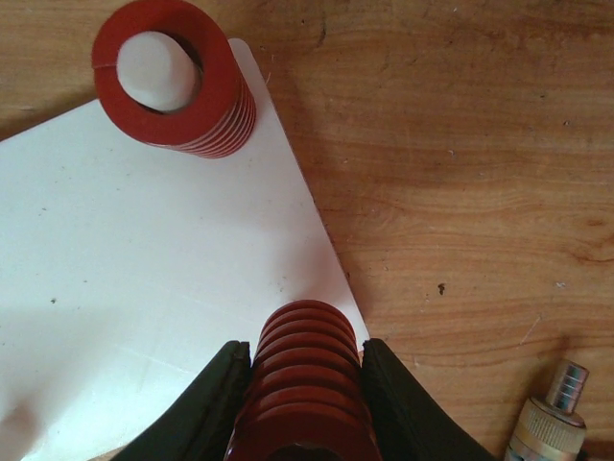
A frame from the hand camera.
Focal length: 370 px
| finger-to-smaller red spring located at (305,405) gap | 22 mm |
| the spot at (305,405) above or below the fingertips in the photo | below |
